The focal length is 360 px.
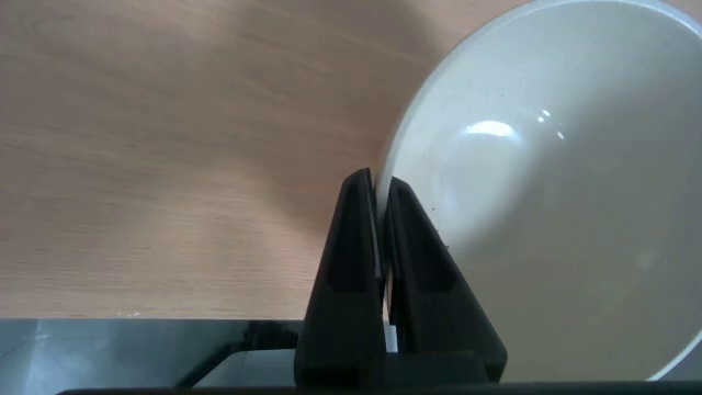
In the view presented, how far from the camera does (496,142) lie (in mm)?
160

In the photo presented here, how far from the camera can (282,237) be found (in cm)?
15.7

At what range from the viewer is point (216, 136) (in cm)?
14.9

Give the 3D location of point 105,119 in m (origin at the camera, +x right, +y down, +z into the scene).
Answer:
(-0.091, -0.030, 0.131)

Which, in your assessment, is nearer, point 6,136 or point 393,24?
point 6,136

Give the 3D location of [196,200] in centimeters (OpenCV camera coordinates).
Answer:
(-6.2, 0.0, 14.3)

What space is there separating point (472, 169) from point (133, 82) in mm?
145

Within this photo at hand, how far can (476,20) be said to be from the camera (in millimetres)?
233

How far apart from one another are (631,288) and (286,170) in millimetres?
157

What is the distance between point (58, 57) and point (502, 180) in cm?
18.5

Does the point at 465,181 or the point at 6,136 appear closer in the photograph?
the point at 6,136

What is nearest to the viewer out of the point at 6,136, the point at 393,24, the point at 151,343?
the point at 6,136

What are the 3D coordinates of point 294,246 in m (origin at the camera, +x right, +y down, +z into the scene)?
(-0.025, 0.020, 0.159)

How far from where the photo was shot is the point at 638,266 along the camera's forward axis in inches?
5.93

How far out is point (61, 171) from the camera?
0.123 meters

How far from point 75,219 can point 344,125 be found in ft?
0.385

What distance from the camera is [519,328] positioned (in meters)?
0.153

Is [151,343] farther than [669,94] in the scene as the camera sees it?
Yes

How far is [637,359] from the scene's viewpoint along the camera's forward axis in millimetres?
136

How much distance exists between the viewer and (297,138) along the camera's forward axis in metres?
0.166

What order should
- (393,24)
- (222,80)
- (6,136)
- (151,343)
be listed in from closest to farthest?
(6,136) < (222,80) < (393,24) < (151,343)

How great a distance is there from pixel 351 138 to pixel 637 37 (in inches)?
4.59

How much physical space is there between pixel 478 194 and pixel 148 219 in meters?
0.140
